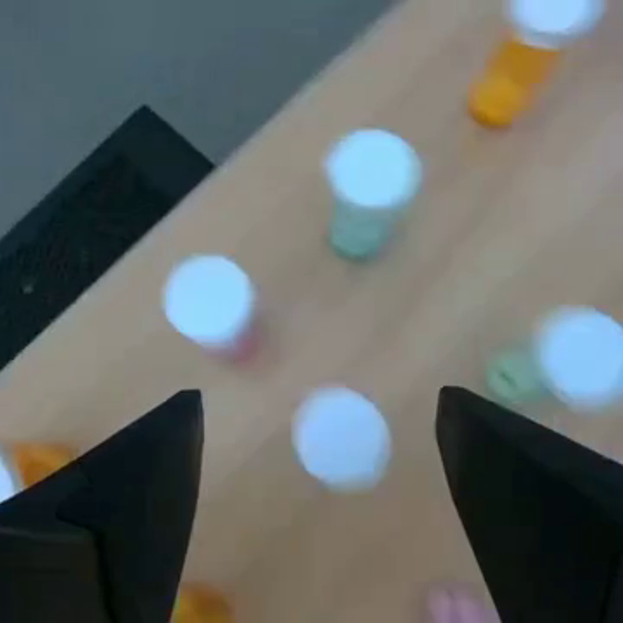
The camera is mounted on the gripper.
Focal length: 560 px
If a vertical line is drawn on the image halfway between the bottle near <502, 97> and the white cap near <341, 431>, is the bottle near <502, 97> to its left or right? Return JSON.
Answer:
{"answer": "right"}
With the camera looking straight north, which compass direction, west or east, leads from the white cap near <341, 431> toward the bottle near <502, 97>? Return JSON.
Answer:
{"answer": "east"}
